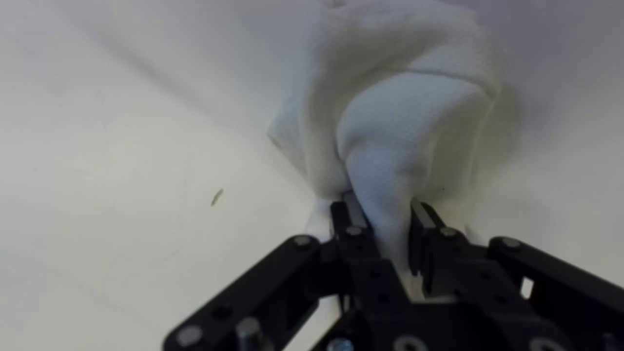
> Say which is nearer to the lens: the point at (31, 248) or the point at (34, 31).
The point at (34, 31)
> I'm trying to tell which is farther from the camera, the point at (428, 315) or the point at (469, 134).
The point at (469, 134)
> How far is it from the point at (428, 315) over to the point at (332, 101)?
~95mm
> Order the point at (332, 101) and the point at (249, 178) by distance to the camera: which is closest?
The point at (332, 101)
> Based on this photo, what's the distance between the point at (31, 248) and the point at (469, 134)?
~259mm
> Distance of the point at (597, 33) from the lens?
~149mm
